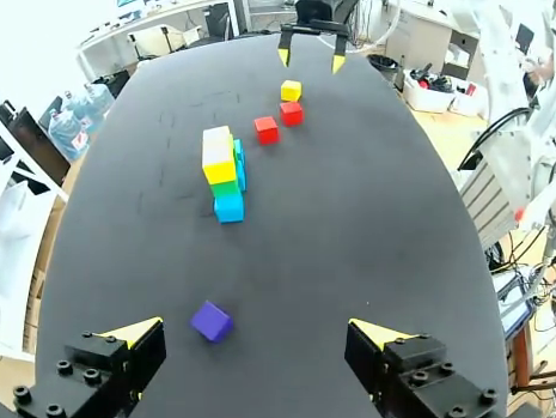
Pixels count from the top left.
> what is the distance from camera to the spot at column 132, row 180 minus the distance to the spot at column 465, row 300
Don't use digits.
Thirteen centimetres
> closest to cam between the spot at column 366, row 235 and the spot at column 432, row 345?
The spot at column 432, row 345
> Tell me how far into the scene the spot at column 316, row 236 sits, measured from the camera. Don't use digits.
Thirty centimetres
